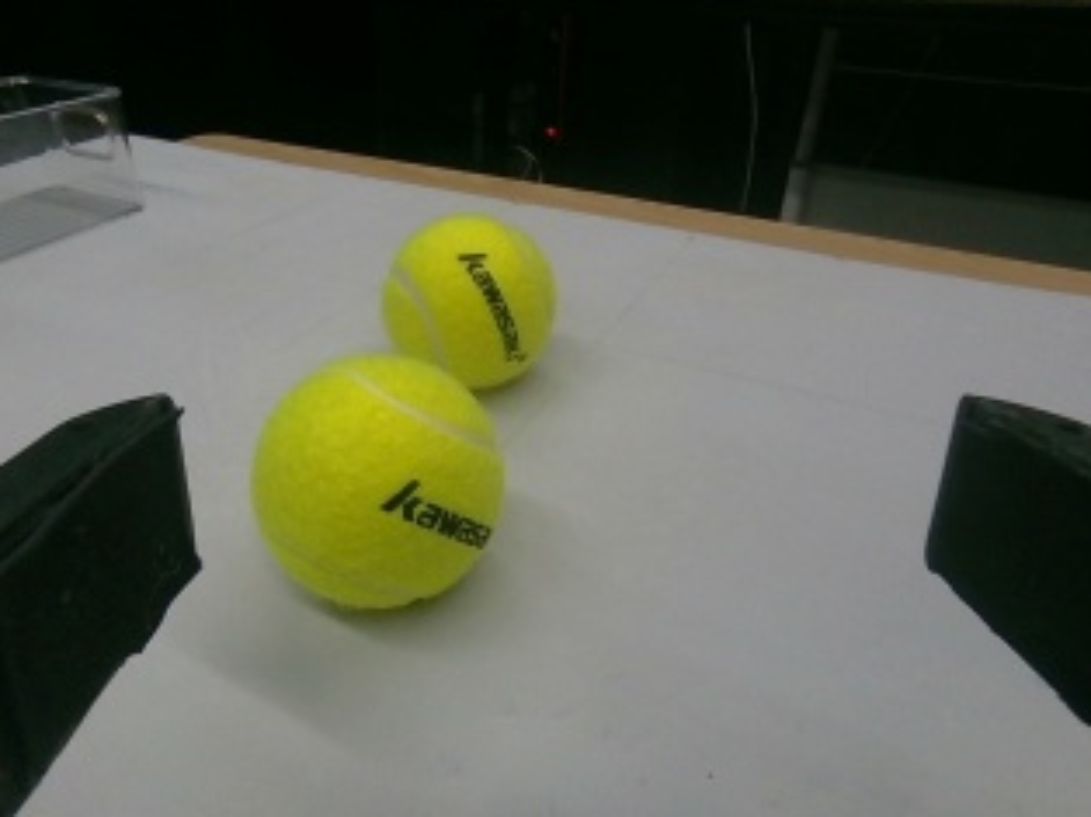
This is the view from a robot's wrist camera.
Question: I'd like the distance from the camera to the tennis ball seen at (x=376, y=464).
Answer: Estimated at 172 mm.

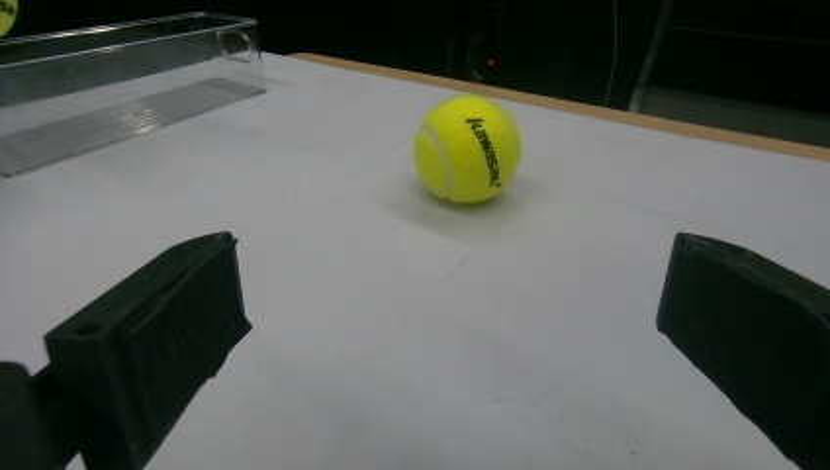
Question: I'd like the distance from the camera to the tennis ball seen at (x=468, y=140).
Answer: Estimated at 240 mm.

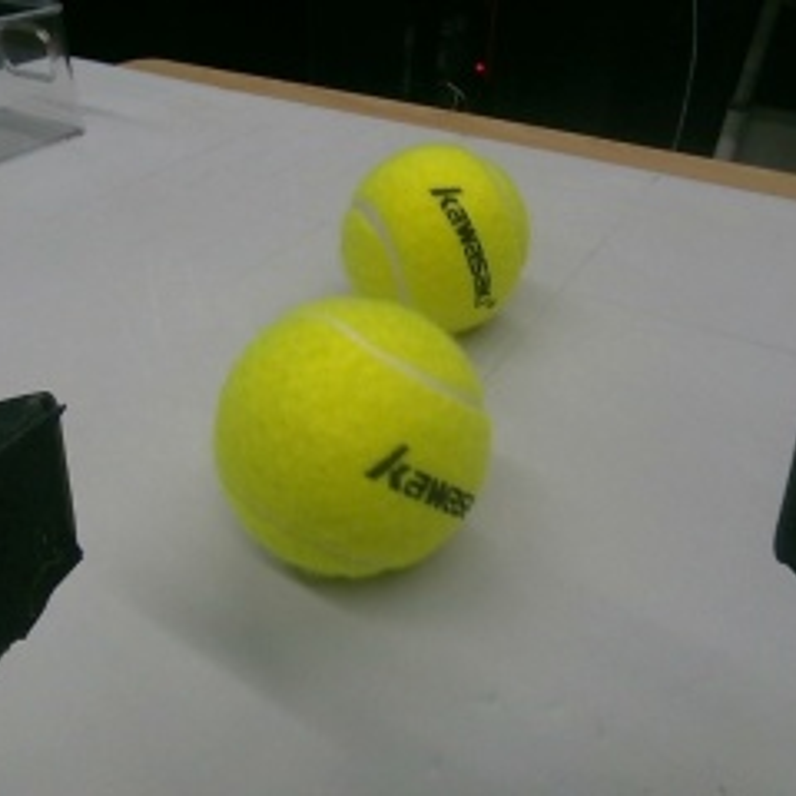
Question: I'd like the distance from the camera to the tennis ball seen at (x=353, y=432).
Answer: Estimated at 145 mm.

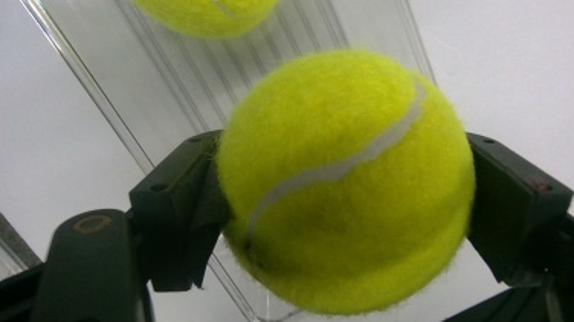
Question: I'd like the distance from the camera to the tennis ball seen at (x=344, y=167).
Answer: Estimated at 73 mm.

